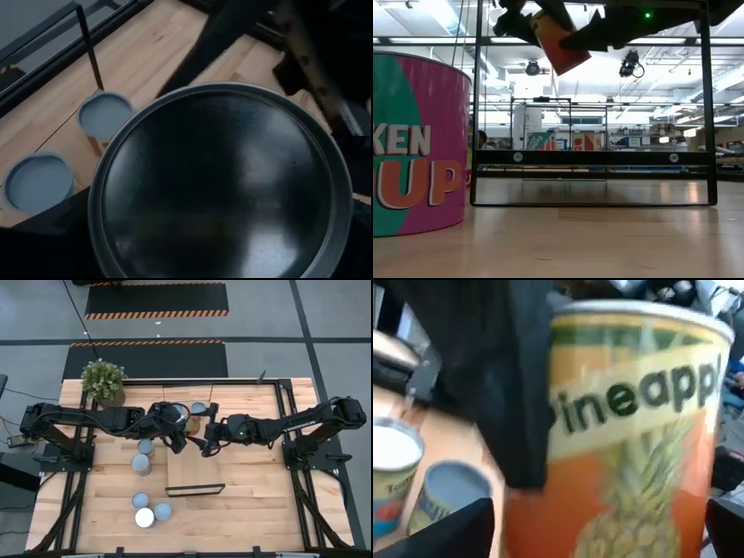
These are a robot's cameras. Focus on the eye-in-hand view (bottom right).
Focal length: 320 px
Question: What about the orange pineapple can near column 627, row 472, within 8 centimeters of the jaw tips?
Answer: Yes.

